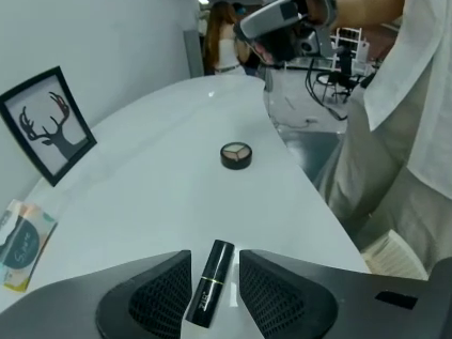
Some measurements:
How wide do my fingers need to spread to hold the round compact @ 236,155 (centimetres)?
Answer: 4.6 centimetres
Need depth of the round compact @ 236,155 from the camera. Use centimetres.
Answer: 23.6 centimetres
